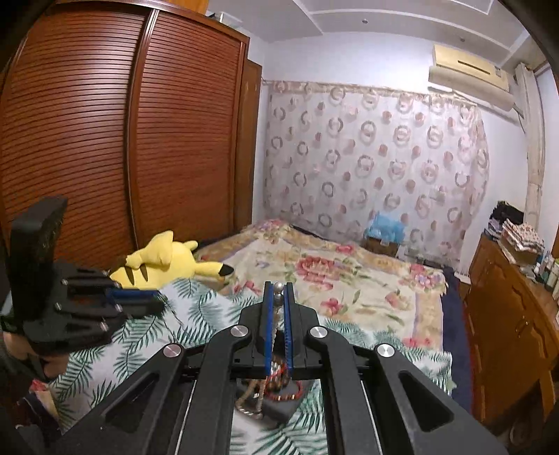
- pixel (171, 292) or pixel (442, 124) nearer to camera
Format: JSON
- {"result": "pixel (171, 292)"}
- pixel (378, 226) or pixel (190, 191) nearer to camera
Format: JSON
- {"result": "pixel (190, 191)"}
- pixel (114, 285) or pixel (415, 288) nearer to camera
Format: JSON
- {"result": "pixel (114, 285)"}
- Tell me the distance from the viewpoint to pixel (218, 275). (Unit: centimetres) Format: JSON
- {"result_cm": 85.2}
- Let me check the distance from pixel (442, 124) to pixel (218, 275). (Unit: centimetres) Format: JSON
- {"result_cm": 208.0}
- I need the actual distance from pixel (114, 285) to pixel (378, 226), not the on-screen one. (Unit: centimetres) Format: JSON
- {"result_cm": 202.5}
